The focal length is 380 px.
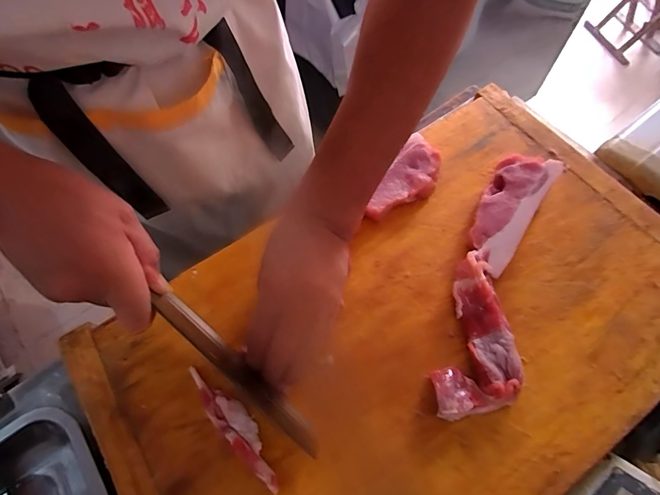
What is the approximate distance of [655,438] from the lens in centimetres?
34.6

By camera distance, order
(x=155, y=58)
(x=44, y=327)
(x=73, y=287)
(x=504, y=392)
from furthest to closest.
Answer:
1. (x=44, y=327)
2. (x=504, y=392)
3. (x=155, y=58)
4. (x=73, y=287)

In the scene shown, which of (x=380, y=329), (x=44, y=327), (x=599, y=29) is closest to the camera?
(x=380, y=329)

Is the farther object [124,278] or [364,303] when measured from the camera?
[364,303]

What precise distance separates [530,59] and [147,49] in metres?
1.823

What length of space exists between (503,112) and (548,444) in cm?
37.2

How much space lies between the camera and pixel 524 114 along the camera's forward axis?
18.72 inches

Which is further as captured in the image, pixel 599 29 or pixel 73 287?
pixel 599 29

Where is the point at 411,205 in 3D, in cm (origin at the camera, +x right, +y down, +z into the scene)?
(9.1, -4.7, 42.6)

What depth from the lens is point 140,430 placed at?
12.97 inches

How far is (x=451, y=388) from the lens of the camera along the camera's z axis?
13.17 inches

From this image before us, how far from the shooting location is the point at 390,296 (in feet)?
1.253

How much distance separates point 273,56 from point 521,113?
1.017 feet

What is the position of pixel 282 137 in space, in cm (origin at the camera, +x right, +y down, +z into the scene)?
(-6.6, -15.1, 52.1)

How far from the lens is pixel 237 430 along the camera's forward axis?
325 millimetres

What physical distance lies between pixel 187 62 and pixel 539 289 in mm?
402

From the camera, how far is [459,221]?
414mm

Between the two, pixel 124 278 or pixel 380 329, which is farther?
pixel 380 329

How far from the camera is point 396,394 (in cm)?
34.3

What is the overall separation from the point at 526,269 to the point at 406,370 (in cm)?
16.3

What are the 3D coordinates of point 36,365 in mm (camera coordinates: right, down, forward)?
(-1027, 414, 1315)

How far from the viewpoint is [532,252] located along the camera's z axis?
0.399 metres

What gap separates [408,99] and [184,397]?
327mm
